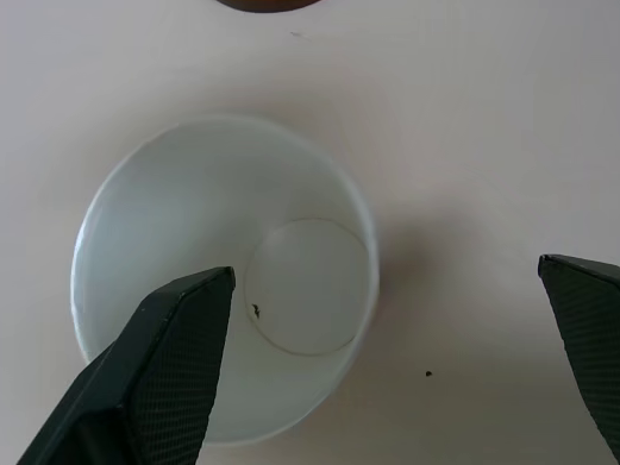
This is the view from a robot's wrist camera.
1. Say whether the point at 438,319 sits closer to the lens than the point at 205,397 does. (yes/no)
no
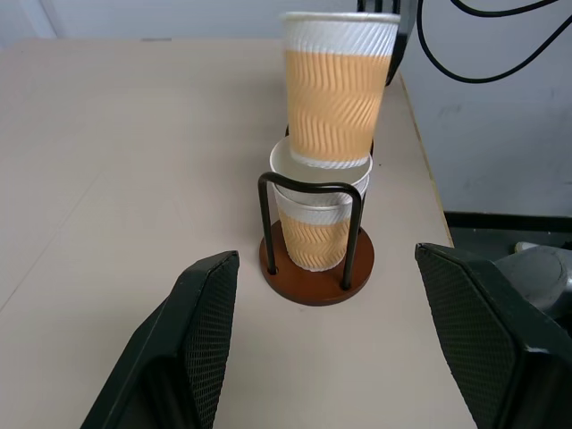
2. Say whether the point at 479,281 sits closer to the lens than the point at 309,55 does. (yes/no)
yes
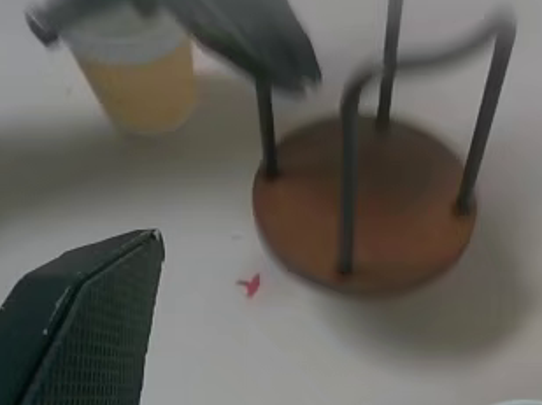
3. Say whether the point at 97,72 sits closer to the lens than the point at 79,325 does. (yes/no)
no
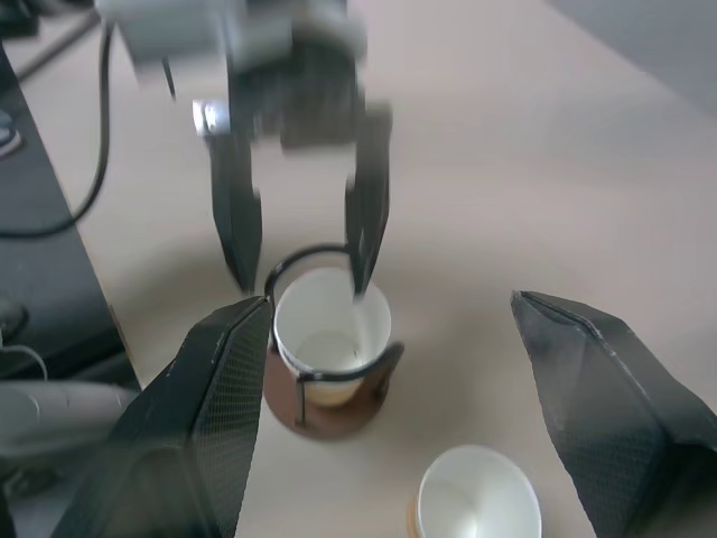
4. Say whether the point at 279,107 sits closer to the lens than the point at 192,342 does. (yes/no)
no
